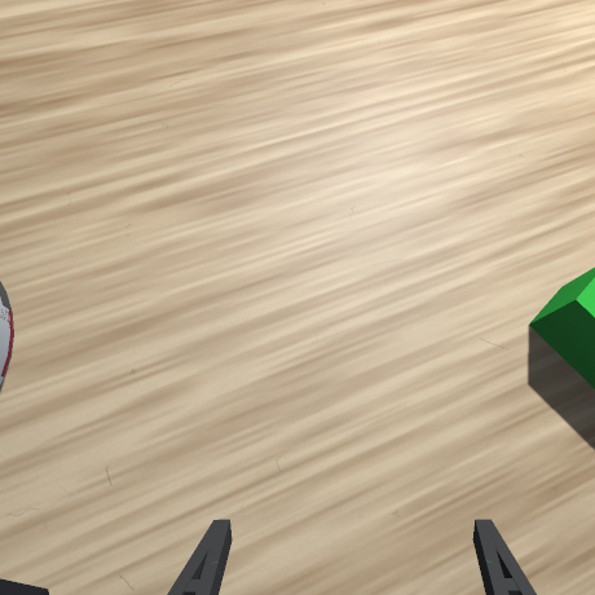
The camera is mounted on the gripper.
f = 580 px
How much should the hand move in the plane normal to the approach direction to point right at pixel x=82, y=155? Answer in a sentence.
In the plane normal to the approach direction, the tool must move to align with pixel x=82, y=155 by 3.4 inches to the left and 3.1 inches up.
If the hand keeps moving straight where it points, how far until the fingertips are level with pixel x=82, y=155? Answer in a sentence.
The forward offset of pixel x=82, y=155 from the gripper's fingertips along the gripper's axis is 3.1 inches.
